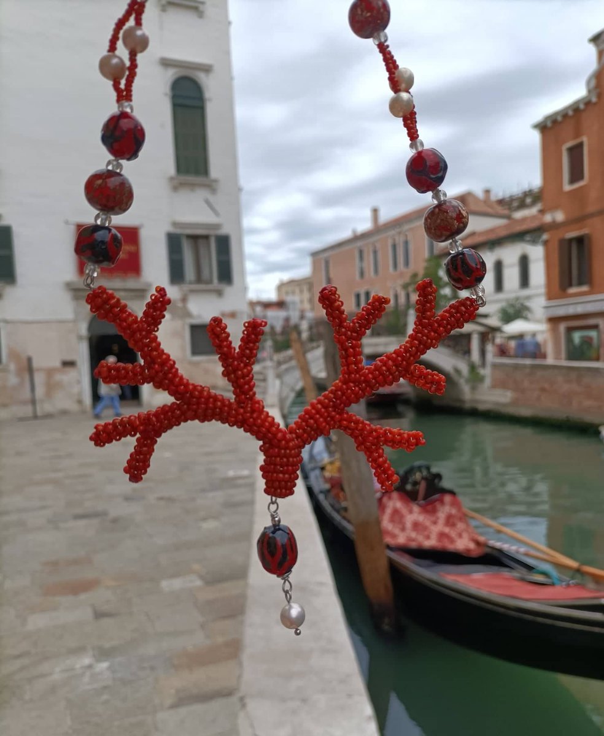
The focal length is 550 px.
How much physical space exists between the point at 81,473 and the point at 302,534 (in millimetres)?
3170

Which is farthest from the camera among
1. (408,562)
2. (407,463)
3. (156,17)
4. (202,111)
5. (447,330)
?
(407,463)

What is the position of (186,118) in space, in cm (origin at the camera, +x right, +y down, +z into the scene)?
(-110, -238, 527)

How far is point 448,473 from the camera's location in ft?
26.0

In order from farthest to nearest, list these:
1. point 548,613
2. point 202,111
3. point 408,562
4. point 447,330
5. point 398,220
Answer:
point 202,111
point 408,562
point 548,613
point 398,220
point 447,330

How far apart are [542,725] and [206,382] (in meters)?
6.23

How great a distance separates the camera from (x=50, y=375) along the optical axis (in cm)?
846

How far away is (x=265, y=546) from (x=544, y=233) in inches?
412

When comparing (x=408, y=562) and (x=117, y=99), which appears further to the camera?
(x=408, y=562)

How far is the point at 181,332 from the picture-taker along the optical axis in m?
8.65

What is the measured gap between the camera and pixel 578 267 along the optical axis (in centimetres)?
944

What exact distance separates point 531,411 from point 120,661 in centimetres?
964

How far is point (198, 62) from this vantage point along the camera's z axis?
3.31 meters

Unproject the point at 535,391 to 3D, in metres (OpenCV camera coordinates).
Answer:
(4.31, 0.44, 10.20)

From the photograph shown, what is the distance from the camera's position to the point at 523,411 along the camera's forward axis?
10523 mm

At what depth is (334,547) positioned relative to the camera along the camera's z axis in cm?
428

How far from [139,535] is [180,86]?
369 centimetres

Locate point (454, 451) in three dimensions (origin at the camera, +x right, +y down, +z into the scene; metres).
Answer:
(2.54, 1.39, 9.20)

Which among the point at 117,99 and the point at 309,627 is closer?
the point at 117,99

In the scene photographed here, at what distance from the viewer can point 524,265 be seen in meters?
14.0

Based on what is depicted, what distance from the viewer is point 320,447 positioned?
5.79 meters

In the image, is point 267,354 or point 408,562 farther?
point 267,354

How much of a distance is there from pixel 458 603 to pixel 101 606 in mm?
1755
